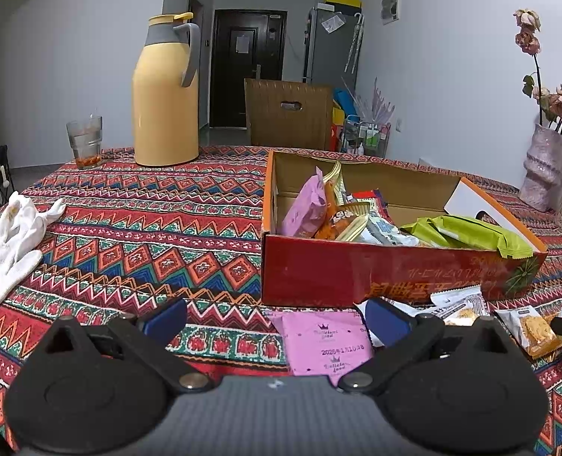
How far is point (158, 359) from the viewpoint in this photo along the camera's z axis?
0.216ft

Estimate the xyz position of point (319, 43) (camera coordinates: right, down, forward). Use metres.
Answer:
(0.418, -1.944, 2.478)

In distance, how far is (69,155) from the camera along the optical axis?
2448 millimetres

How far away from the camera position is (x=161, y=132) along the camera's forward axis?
0.47m

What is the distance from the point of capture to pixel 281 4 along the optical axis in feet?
11.43

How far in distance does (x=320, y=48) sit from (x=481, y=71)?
6.801ft

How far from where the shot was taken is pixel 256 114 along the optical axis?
3.488 feet

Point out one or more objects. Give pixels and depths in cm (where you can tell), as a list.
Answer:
- green packet [468,233]: 25.9 cm
- flat pink packet [327,341]: 17.5 cm
- glass [84,140]
- red cardboard box [356,276]: 20.9 cm
- yellow thermos jug [165,91]: 43.8 cm
- biscuit packet [532,328]

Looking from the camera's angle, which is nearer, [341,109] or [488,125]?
[488,125]

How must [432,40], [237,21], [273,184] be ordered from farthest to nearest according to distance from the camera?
[237,21] > [432,40] > [273,184]

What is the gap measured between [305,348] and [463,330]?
0.11 meters

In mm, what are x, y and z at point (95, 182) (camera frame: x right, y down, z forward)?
(-334, -82, 420)

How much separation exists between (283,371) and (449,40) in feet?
5.53

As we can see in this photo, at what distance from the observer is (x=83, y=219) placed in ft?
1.03

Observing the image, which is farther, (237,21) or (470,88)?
(237,21)

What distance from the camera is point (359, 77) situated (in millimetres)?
2559

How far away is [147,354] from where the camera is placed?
2.67 inches

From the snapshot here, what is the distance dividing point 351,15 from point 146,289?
10.764 feet
